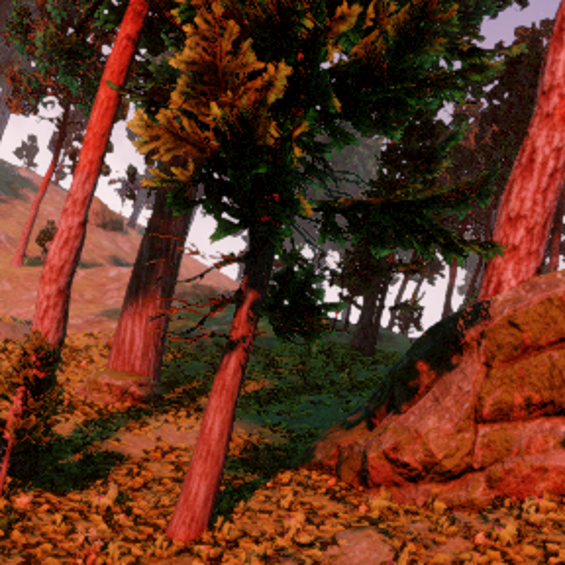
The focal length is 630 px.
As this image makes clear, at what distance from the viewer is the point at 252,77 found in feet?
38.2

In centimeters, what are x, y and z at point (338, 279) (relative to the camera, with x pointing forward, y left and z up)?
(4838, -451, -14)

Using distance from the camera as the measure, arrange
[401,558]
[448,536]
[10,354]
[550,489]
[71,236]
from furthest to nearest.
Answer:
1. [10,354]
2. [71,236]
3. [550,489]
4. [448,536]
5. [401,558]

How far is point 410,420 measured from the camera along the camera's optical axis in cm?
1375

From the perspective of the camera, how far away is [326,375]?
3028 centimetres

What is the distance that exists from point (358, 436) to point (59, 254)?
859cm

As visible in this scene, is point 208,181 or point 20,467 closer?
point 208,181

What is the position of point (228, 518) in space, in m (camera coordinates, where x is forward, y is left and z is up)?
(12.80, 1.11, -5.03)

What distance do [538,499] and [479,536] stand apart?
2412 mm

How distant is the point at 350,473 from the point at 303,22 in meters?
9.83

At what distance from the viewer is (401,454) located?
532 inches

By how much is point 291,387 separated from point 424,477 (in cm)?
1488

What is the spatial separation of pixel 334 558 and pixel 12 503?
302 inches

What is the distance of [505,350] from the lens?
13173 mm

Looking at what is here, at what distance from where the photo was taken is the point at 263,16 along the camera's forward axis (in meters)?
9.98

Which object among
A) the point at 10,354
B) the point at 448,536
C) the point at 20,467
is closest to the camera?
the point at 448,536

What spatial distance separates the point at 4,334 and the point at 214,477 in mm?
20781

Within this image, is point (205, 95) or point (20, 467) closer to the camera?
point (205, 95)

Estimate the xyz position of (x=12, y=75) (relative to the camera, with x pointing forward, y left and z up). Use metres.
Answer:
(54.22, 19.61, 14.64)

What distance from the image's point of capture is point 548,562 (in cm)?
880

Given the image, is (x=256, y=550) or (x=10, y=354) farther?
(x=10, y=354)

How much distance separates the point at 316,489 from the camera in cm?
1446

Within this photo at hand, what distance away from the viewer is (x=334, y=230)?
42.9 feet
